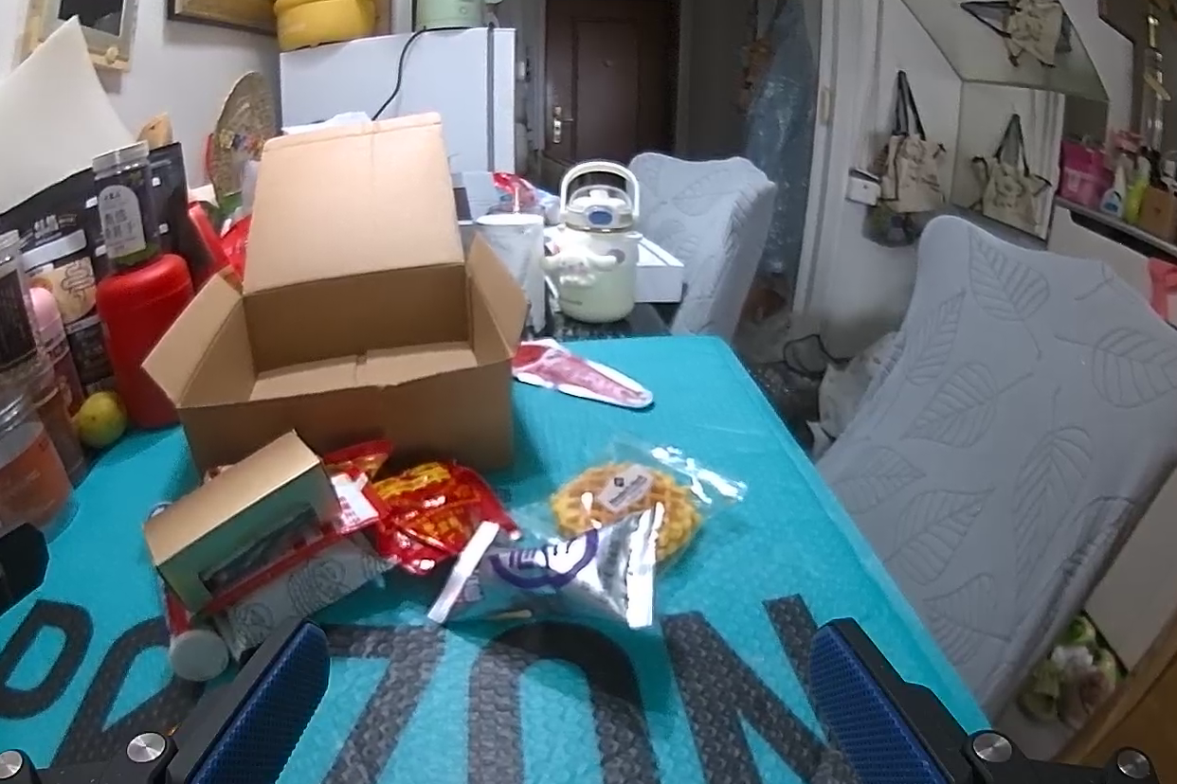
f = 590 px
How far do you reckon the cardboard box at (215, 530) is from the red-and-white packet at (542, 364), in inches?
14.2 in
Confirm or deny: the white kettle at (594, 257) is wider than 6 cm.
yep
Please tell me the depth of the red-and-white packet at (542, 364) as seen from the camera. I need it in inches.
21.4 in
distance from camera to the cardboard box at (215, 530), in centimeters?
23.4 cm
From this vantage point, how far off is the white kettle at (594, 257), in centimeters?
63.2 cm
